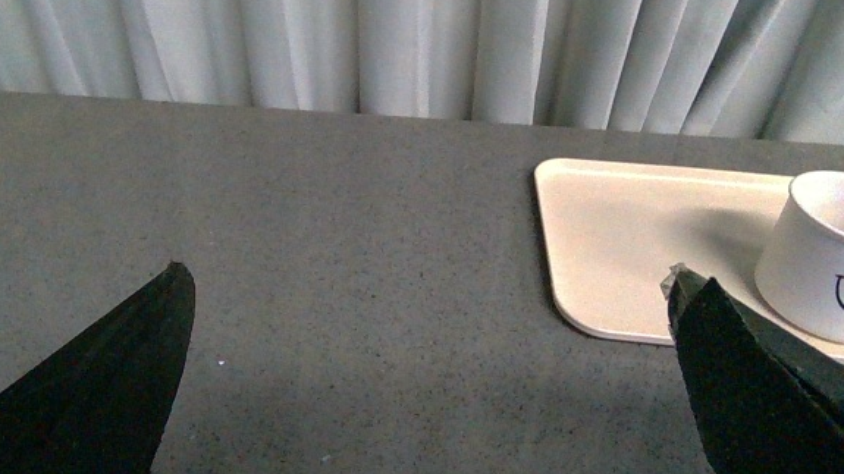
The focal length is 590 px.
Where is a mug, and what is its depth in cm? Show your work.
Location: (800, 270)
Opposite edges: (799, 176), (799, 326)
Apparent size = 326 - 176 = 150 px
Actual size ≈ 10.2 cm
Distance from the camera = focal length * actual size / apparent size = 590 * 10.2 / 150 = 40.1 cm
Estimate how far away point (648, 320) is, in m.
0.412
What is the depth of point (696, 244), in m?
0.487
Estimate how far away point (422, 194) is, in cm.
55.2
